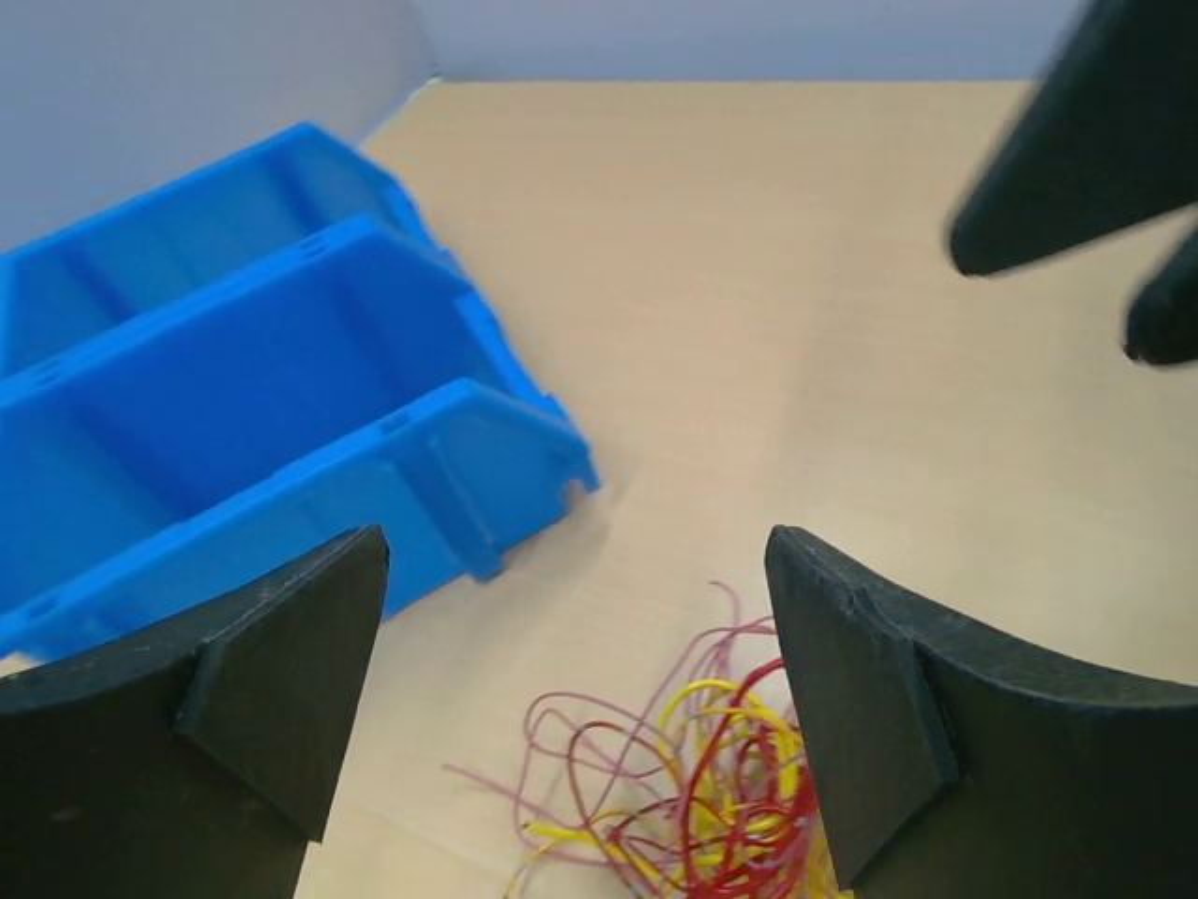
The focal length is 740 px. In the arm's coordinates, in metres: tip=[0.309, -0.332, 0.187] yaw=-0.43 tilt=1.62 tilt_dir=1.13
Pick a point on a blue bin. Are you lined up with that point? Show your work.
Blue bin: pixel (334, 388)
Spot straight below the gripper: (689, 795)
Error right in the picture ≈ -0.173 m
Error up in the picture ≈ 0.213 m
Picture right, in the arm's axes = (cos(yaw), sin(yaw)) = (cos(-0.43), sin(-0.43)) = (0.909, -0.417)
Picture up, in the arm's axes = (-sin(yaw), cos(yaw)) = (0.417, 0.909)
Move = error right × picture right + error up × picture up = -0.173 × (0.909, -0.417) + 0.213 × (0.417, 0.909) = (-0.068, 0.266) m
Goal = tip + move = (0.309, -0.332) + (-0.068, 0.266) = (0.241, -0.066) m
Length of the move = √((-0.068)² + 0.266²) = 0.275 m
Lined up (within 0.02 m)? 0.275 ≥ 0.02, so no
